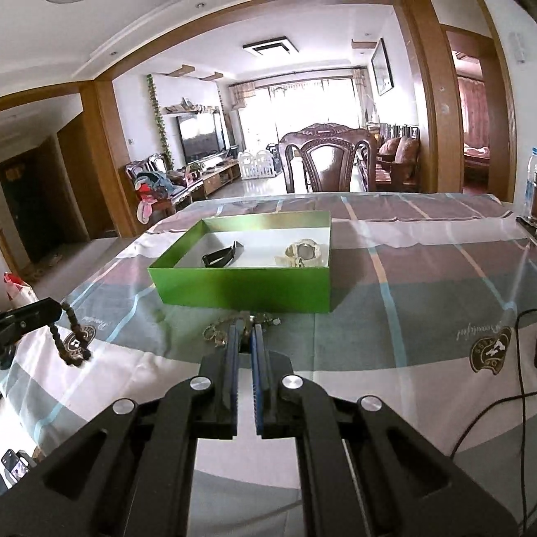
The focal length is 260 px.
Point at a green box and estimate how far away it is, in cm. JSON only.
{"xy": [276, 289], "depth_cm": 33.3}
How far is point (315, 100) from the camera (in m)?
4.76
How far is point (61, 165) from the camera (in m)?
3.16
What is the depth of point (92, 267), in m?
2.74
